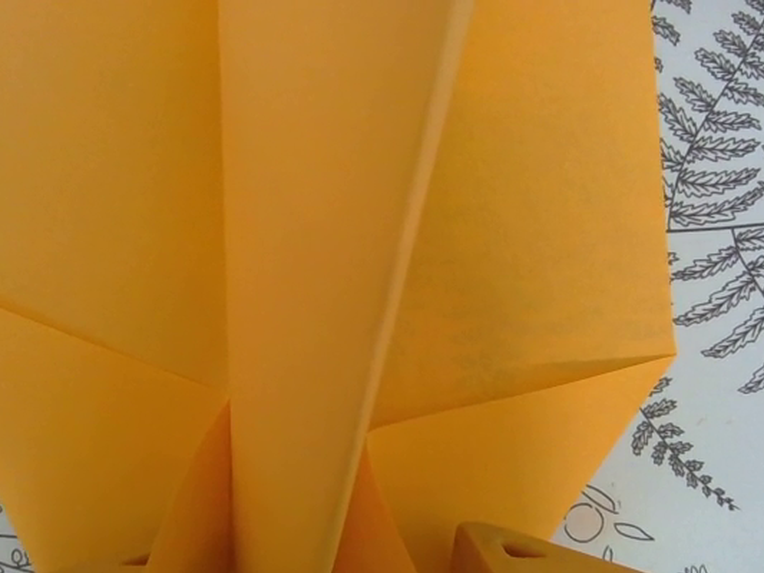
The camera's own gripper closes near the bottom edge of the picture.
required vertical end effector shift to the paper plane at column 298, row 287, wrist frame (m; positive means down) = -0.048
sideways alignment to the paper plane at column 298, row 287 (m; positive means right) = -0.005
